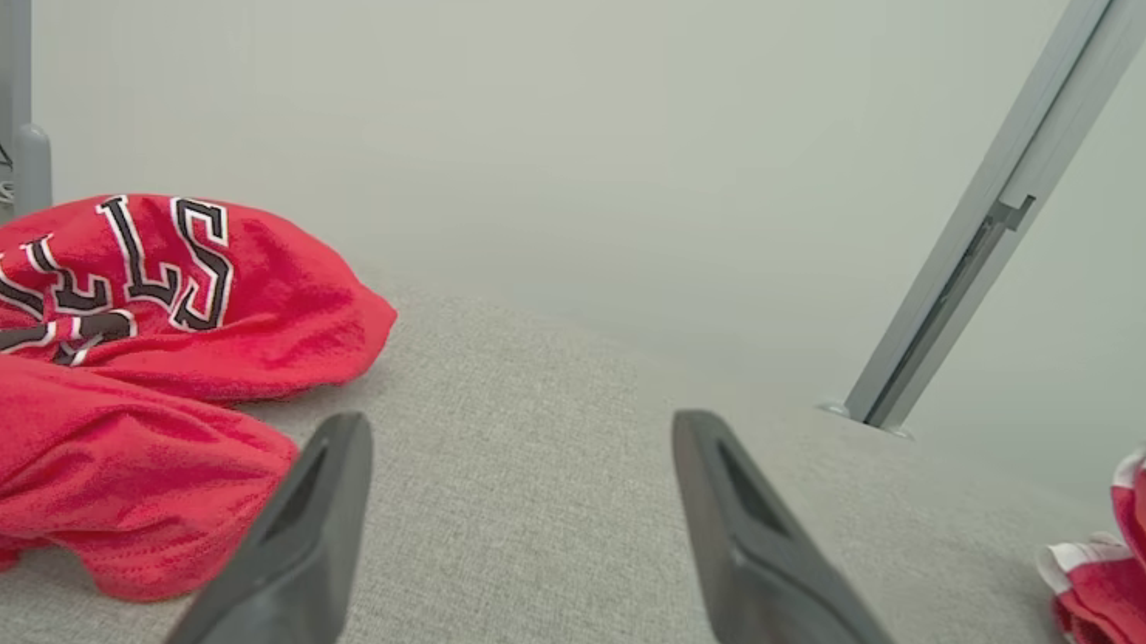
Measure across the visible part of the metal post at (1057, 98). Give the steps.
True span ≈ 7.0 cm
Edge pixels: (1026, 81), (1094, 118)
Span in pixels = sqrt((1094 - 1026)^2 + (118 - 81)^2) = 77 px
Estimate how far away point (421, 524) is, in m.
0.280
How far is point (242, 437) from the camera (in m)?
0.245
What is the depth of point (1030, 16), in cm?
63.1
